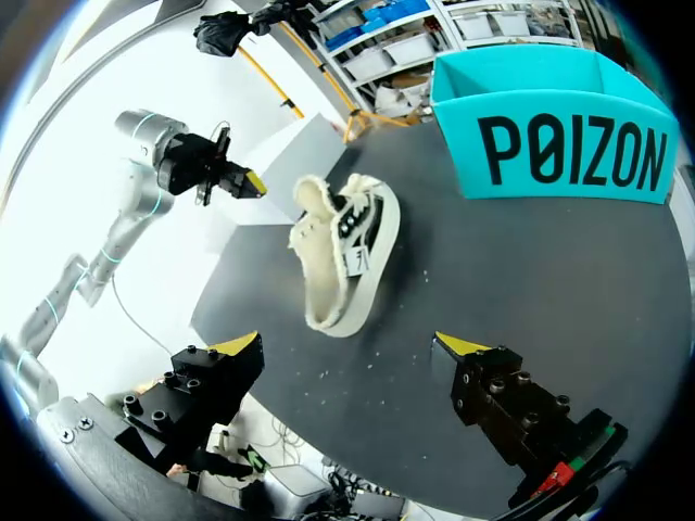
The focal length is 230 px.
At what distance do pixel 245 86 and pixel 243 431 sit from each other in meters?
2.727

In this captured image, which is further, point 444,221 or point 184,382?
point 444,221

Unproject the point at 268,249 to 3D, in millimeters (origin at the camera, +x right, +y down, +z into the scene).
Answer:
(-197, -21, 545)

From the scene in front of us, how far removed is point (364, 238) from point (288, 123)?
80.67 inches

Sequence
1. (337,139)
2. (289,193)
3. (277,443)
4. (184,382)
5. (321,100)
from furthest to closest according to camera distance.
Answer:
(321,100)
(277,443)
(337,139)
(289,193)
(184,382)

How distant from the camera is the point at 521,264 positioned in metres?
0.208

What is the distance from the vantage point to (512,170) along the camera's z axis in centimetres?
21.9

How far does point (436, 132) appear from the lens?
1.402 ft

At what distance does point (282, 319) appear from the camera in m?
0.380

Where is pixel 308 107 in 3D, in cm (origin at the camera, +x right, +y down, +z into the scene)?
(-42.0, -158.7, 204.2)

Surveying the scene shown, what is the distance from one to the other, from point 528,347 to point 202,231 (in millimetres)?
1754

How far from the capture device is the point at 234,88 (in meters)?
1.359

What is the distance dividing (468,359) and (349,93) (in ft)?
8.705

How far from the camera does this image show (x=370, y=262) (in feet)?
0.983

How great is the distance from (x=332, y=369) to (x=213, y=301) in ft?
1.640

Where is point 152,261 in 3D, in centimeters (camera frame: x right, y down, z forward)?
(-130.7, 2.4, 111.8)

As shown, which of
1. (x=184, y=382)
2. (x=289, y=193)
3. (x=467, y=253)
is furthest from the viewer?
(x=289, y=193)

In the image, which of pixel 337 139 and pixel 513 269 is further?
pixel 337 139

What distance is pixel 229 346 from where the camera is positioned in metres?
0.083

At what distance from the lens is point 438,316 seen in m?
0.240

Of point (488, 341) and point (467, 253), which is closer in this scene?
point (488, 341)

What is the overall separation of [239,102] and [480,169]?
1993 mm

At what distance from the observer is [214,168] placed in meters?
0.289
